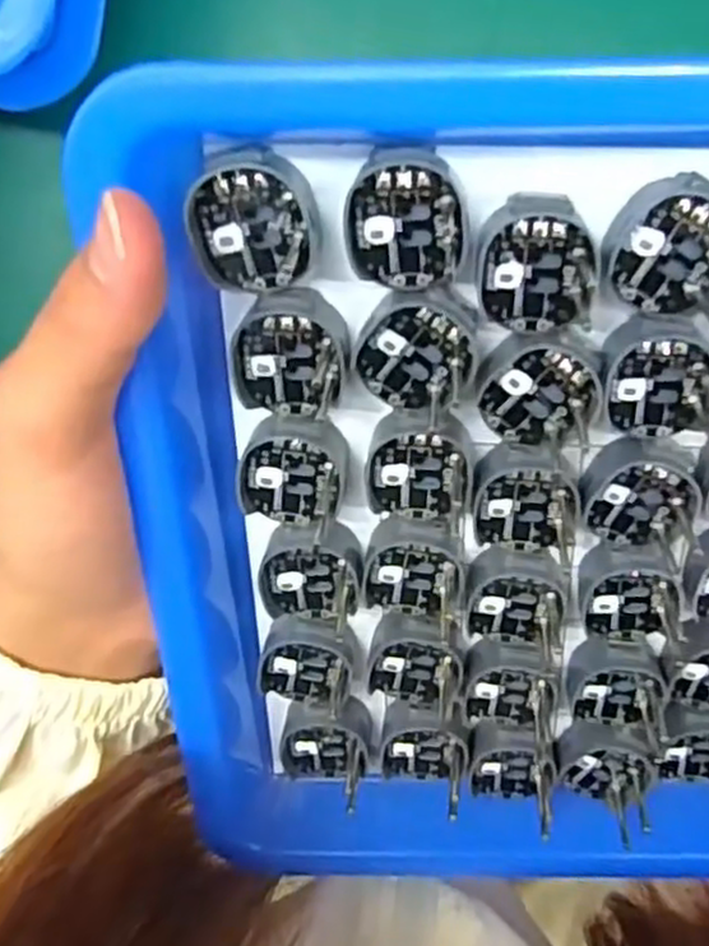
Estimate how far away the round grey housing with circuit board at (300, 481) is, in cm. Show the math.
Endpoints: (294, 416), (294, 524)
True size ≈ 2.6 cm
Size in pixels = 524 - 416 = 108 px
Focal length ≈ 870 px
Depth = focal length · true size / size in pixels = 870 · 2.6 / 108 = 20.9 cm
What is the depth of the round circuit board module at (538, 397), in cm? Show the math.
Endpoints: (477, 390), (600, 390)
True size ≈ 2.8 cm
Size in pixels = 600 - 477 = 123 px
Depth = focal length · true size / size in pixels = 870 · 2.8 / 123 = 19.8 cm
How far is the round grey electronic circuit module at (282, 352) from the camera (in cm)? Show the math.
Endpoints: (292, 288), (292, 414)
True size ≈ 2.9 cm
Size in pixels = 414 - 288 = 126 px
Depth = focal length · true size / size in pixels = 870 · 2.9 / 126 = 20.0 cm
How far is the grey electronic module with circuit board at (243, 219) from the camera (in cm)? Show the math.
Endpoints: (252, 148), (253, 292)
True size ≈ 3.1 cm
Size in pixels = √((253 - 252)² + (292 - 148)²) = 144 px
Depth = focal length · true size / size in pixels = 870 · 3.1 / 144 = 18.7 cm
